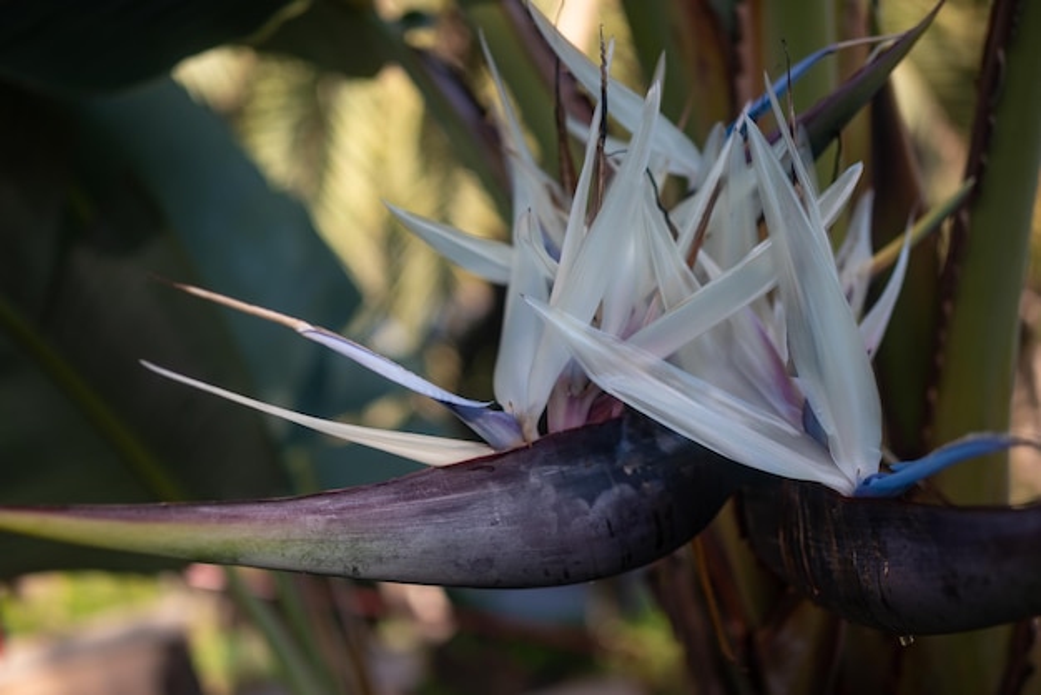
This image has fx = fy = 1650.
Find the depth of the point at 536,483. approximately 65.0 cm
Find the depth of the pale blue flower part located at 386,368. approximately 70.4 cm
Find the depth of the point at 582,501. approximately 65.5 cm
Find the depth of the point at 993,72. approximately 89.9 cm
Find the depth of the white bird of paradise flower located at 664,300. approximately 72.8 cm
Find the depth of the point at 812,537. approximately 67.0 cm
